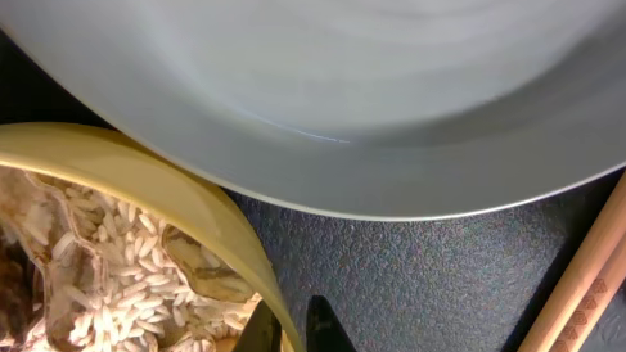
Give the 3D distance separating point column 465, row 4 and point column 395, row 190. No need to be exact. Tell me briefly.
approx 0.05 metres

Estimate the camera's range to point column 431, row 77. No need to be exact. Tell me briefly.
Estimated at 0.11 metres.

Distance, point column 495, row 152 to point column 568, row 89? No need to be exact. Tell me briefly.
0.03 metres

In three-dimensional space, how far apart are point column 118, row 9 and point column 431, row 77? No need to be exact. Tell me briefly.
My estimate is 0.08 metres.

What's the depth to point column 465, row 4? No need to be exact. Tell me briefly.
The camera is 0.10 metres from point column 465, row 4.

From the camera, how far is point column 393, row 152? No need to be exact. Tell me briefly.
Roughly 0.11 metres from the viewpoint.

